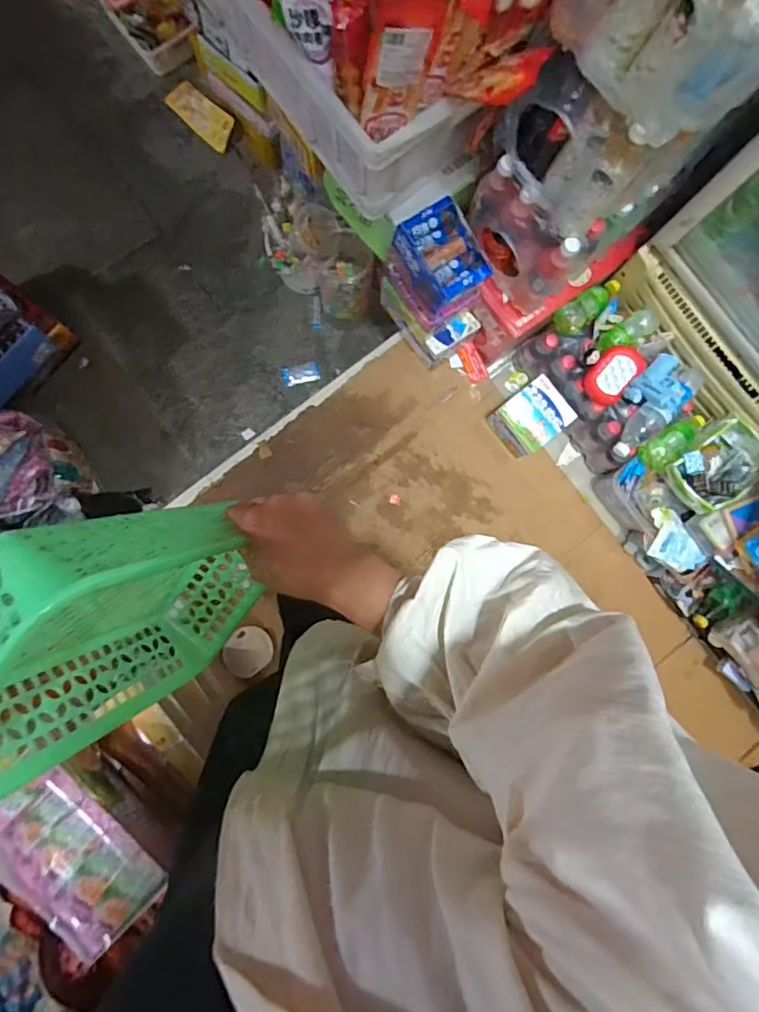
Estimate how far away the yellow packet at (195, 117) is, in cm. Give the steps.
Edges: (170, 91), (230, 140)
Real size: about 21.0 cm
Size in the image = sqrt((230 - 170)^2 + (140 - 91)^2) = 77 px
Focal length: about 520 px
Distance from the camera = focal length * real size / size in the image = 520 * 21.0 / 77 = 141.8 cm
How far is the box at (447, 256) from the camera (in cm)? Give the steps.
Edges: (417, 213), (462, 300)
Real size: about 18.9 cm
Size in the image = sqrt((462 - 417)^2 + (300 - 213)^2) = 98 px
Distance from the camera = focal length * real size / size in the image = 520 * 18.9 / 98 = 100.3 cm
